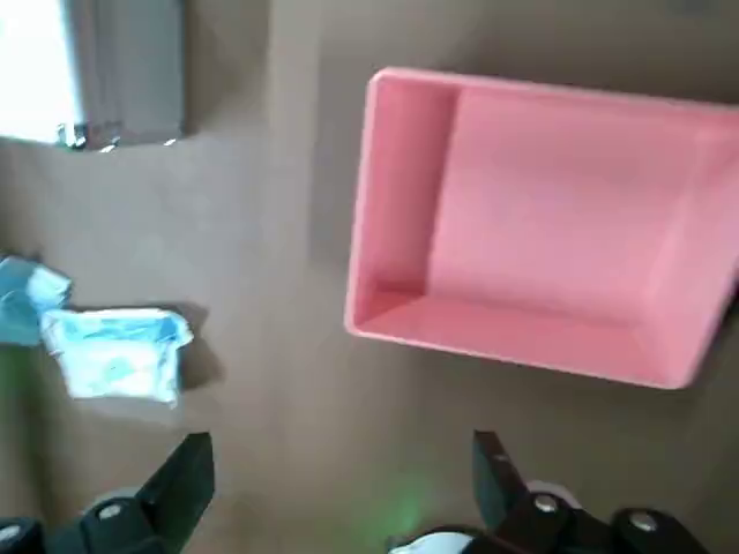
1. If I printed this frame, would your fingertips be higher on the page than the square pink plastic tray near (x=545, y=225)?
No.
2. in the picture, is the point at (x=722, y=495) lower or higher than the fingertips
Lower.
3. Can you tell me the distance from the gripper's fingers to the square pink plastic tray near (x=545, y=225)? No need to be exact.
38 cm.
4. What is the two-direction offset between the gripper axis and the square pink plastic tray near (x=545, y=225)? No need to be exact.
Right: 19 cm; up: 7 cm.
